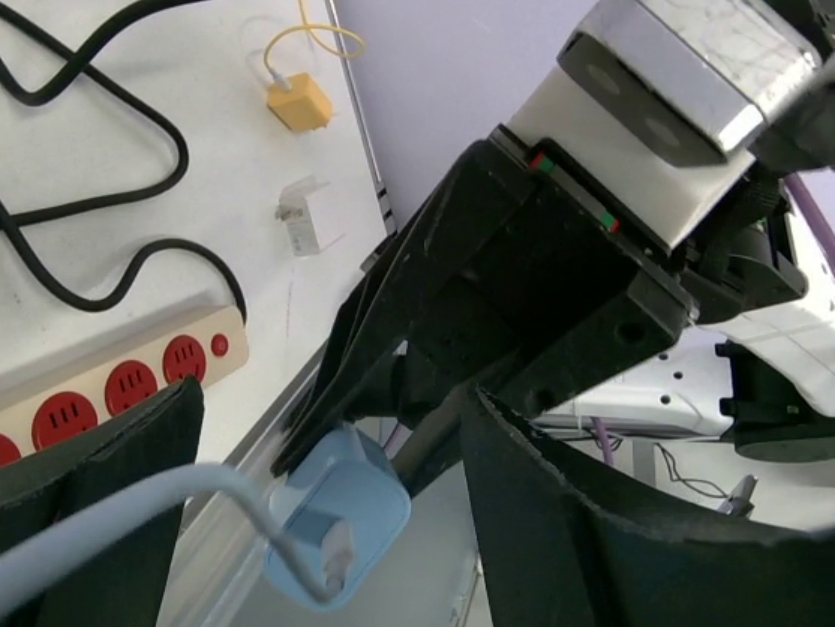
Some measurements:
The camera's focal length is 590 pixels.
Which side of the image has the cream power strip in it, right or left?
Left.
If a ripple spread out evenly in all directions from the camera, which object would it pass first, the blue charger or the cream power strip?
The blue charger.
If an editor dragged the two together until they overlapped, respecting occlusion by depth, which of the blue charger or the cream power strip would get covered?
The cream power strip.
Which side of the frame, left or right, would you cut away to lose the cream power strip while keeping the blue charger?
Left.
